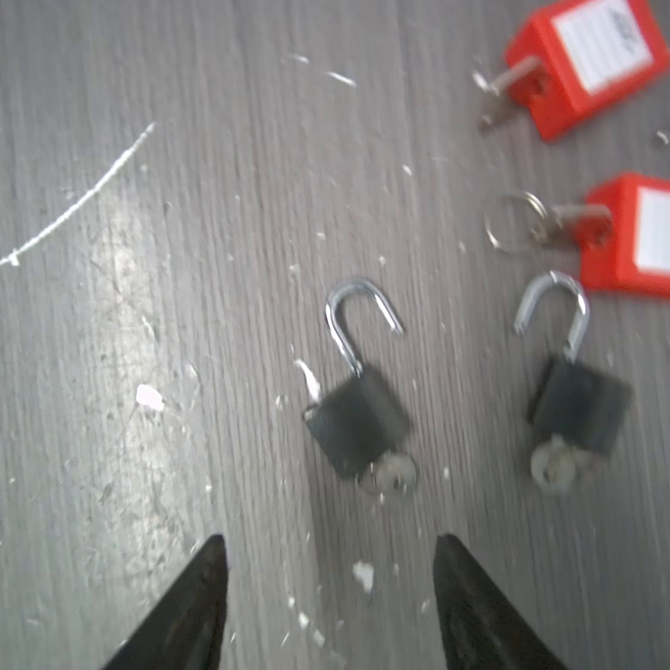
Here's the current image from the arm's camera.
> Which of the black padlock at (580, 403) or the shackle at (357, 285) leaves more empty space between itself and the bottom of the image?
the shackle
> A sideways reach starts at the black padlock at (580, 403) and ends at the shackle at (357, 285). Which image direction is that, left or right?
left
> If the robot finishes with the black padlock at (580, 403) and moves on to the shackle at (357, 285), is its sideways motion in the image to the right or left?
left
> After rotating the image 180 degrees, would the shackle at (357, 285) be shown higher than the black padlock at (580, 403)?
no
